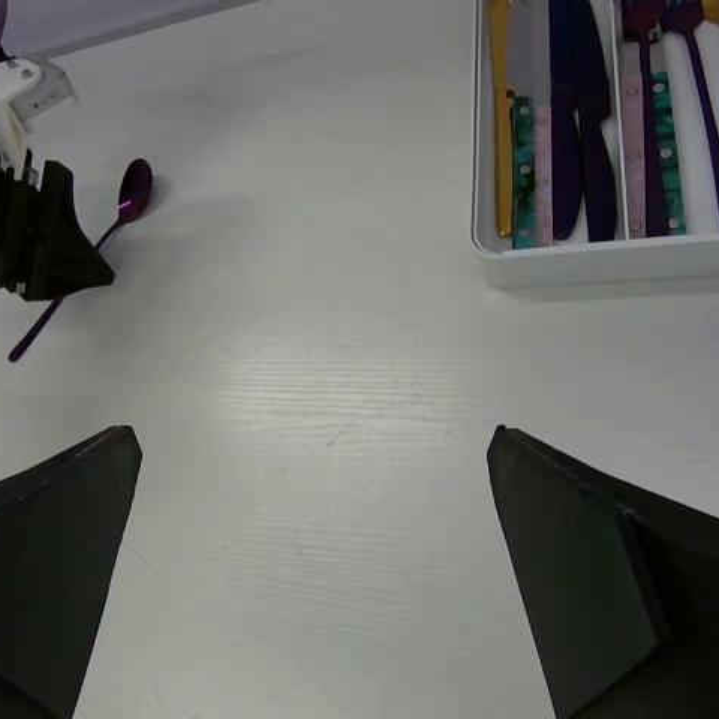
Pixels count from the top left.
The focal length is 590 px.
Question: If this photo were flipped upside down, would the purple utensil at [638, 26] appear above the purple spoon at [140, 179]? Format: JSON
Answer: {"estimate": "no"}

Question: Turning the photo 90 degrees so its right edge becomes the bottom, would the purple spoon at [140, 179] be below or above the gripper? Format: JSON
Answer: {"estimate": "above"}

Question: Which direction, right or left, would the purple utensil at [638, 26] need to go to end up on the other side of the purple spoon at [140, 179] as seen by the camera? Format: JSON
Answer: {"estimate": "left"}

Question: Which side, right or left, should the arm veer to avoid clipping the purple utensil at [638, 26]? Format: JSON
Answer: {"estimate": "left"}

